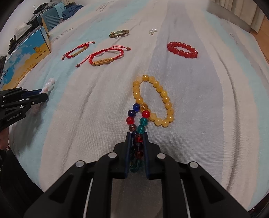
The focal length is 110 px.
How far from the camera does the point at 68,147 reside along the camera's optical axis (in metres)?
0.125

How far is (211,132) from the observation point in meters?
0.122

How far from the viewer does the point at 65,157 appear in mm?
119

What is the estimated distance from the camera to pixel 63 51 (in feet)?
0.805

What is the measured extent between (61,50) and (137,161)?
15.21 inches

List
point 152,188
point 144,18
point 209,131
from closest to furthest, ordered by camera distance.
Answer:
1. point 152,188
2. point 209,131
3. point 144,18

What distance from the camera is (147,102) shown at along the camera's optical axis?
0.147 meters

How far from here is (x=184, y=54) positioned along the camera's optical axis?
7.51 inches

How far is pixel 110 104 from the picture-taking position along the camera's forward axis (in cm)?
14.8

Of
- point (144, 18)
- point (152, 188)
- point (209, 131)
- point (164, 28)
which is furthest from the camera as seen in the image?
point (144, 18)

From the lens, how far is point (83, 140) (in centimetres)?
12.9

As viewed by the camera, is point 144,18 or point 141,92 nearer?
point 141,92

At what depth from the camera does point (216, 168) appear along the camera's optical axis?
0.098 metres

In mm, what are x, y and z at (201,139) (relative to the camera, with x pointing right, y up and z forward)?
(91, -43, 121)

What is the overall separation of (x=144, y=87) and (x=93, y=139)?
0.104 m

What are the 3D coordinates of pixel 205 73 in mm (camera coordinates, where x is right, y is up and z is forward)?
(140, 72, 168)

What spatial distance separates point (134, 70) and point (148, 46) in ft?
0.309

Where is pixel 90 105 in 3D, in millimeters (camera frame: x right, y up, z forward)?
(-66, 5, 149)

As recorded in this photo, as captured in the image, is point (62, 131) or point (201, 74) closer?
point (62, 131)

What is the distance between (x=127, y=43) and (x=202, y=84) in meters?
0.193

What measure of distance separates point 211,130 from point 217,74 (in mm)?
133

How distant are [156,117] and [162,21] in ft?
1.458
